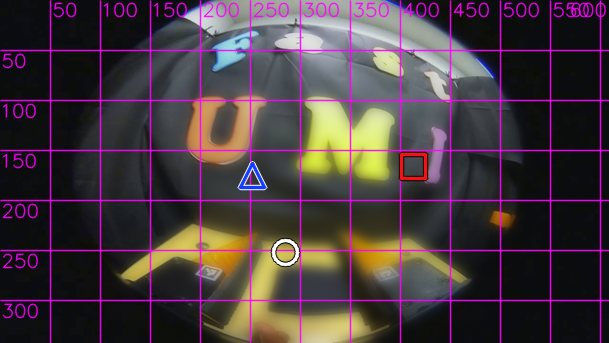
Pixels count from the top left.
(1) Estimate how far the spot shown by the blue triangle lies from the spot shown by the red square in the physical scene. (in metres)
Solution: Approx. 0.586 m.
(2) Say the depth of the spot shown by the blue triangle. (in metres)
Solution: Approx. 0.468 m.
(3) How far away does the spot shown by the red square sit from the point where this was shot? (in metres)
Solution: Approx. 0.476 m.
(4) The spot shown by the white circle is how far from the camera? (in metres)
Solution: Approx. 0.505 m.
